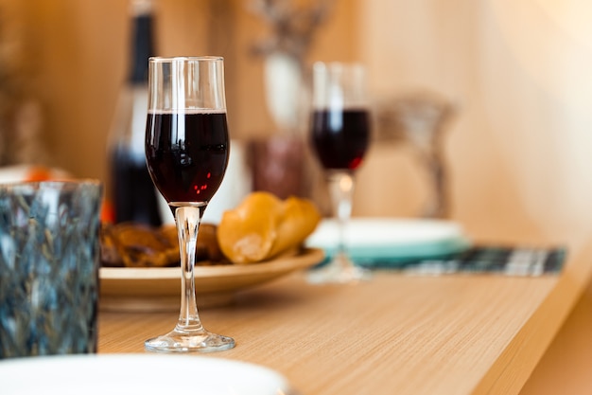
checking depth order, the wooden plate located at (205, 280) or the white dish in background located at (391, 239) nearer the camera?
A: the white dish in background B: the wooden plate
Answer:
B
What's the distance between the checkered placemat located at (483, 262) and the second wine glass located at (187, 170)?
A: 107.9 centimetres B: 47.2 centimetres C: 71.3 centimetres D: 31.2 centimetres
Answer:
B
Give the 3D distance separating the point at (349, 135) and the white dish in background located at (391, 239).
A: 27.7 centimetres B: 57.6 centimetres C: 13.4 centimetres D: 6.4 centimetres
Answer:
C
